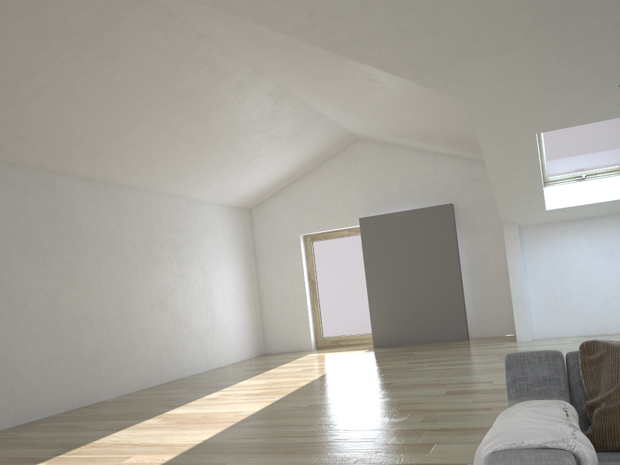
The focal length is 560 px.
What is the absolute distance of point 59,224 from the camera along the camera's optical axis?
6.81 meters

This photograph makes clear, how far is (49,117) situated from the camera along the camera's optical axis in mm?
5963

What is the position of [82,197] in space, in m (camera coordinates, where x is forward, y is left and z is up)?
(7.20, 2.79, 0.41)

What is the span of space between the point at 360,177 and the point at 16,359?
616 cm

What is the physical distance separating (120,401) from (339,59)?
461cm

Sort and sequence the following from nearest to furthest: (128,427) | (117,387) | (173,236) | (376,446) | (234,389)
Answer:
(376,446)
(128,427)
(234,389)
(117,387)
(173,236)

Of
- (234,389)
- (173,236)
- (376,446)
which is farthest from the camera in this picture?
(173,236)

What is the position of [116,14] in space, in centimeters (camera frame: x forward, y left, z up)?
(514, 166, 186)

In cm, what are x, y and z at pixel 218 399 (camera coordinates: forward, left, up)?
(599, 98, -179)

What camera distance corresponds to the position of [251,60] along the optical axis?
21.0 feet

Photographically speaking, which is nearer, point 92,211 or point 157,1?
point 157,1

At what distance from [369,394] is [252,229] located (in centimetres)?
617

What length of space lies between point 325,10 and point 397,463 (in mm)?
3652

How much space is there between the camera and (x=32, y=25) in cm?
485

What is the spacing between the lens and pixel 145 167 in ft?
25.4

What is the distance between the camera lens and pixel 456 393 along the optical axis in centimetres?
474

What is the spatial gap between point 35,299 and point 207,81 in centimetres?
307

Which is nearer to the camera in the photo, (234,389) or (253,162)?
(234,389)

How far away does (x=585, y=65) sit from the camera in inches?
205

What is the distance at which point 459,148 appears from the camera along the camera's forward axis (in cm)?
855

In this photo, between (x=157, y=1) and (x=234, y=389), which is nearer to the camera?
(x=157, y=1)

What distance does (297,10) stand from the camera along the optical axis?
4897 mm

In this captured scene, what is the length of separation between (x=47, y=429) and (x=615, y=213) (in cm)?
742
